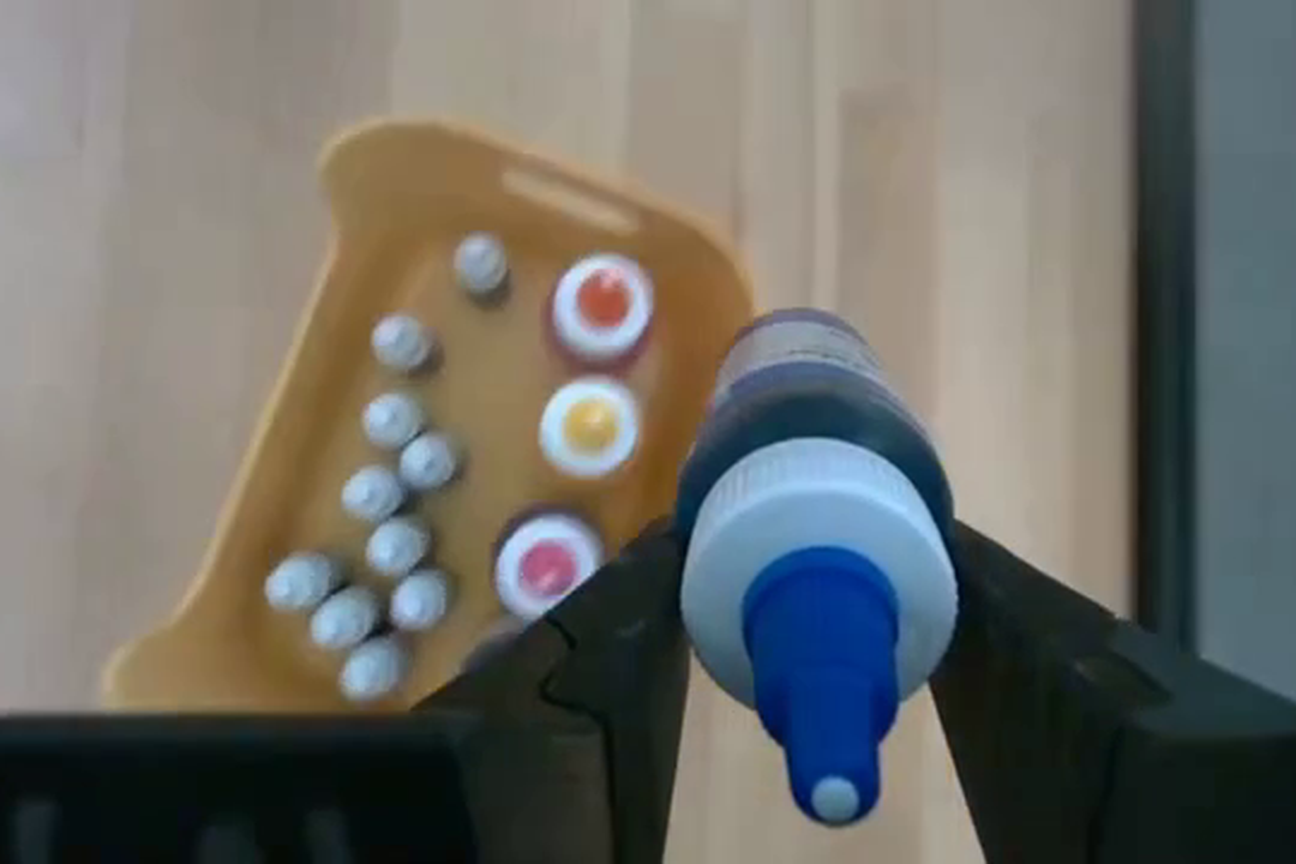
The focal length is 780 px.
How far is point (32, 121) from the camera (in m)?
0.286
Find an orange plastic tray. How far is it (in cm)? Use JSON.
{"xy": [423, 181], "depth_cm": 25.8}
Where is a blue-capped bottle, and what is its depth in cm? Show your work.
Location: (814, 488)
Endpoints: (685, 574), (949, 560)
Size in pixels = sqrt((949 - 685)^2 + (574 - 560)^2) = 264 px
True size ≈ 2.7 cm
Distance from the camera = focal length * true size / size in pixels = 780 * 2.7 / 264 = 8.0 cm
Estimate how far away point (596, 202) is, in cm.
25.2
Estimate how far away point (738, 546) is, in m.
0.080
